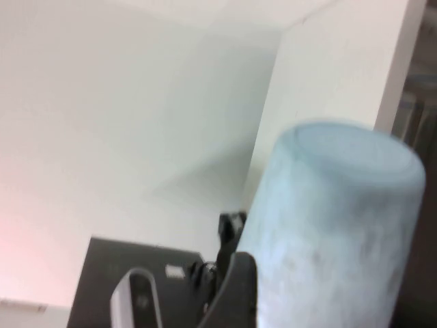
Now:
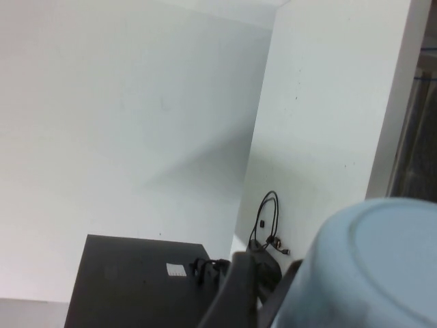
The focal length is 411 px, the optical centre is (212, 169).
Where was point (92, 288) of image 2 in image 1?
[96, 282]
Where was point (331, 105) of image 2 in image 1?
[326, 122]
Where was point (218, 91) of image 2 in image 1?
[220, 109]
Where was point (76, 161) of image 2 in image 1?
[82, 168]
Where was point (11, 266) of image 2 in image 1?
[14, 268]
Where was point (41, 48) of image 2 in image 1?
[58, 60]
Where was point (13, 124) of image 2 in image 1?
[26, 130]
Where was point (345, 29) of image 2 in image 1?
[341, 53]
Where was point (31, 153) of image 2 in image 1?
[40, 158]
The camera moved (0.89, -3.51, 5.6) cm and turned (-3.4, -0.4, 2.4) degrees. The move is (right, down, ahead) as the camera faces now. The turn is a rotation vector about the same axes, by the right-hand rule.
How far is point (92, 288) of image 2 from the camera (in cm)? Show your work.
Match in image 1: (96, 282)
Lens distortion: small
Corrected for the turn = (96, 282) rotated by (3.4, 0.4, -2.4) degrees = (105, 261)
Disparity in y = 261 − 288 = -27 px
Pixels from centre = 261 − 169 = 92 px
Depth = (focal length × move down − pixels from centre × move ahead) / disparity = (411 × (-3.51) − 92 × 5.6) / (-27) = (-1442.61 − 515.2) / (-27) = -1957.81 / (-27) = 72.5 cm
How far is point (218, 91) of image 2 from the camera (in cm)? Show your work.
Match in image 1: (220, 109)
Lens distortion: small
Corrected for the turn = (220, 109) rotated by (3.4, 0.4, -2.4) degrees = (220, 83)
Disparity in y = 83 − 91 = -8 px, too small to triangulate
Depth ≈ 121.2 cm
